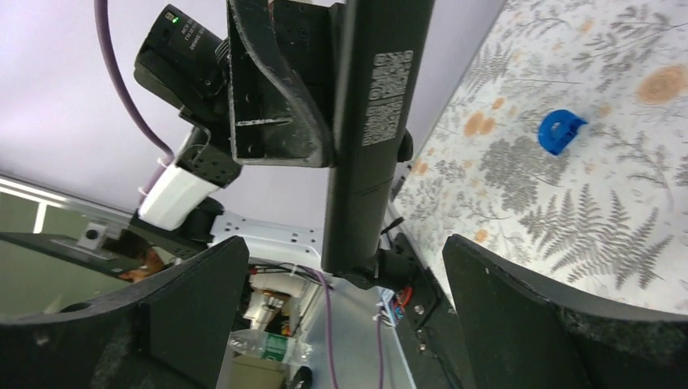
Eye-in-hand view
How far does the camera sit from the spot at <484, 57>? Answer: About 25.2in
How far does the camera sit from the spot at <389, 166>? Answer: About 6.8in
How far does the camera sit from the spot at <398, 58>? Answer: About 5.4in
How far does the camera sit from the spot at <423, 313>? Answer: About 20.8in
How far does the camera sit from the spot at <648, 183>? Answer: About 12.3in
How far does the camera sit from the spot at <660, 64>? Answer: About 13.4in
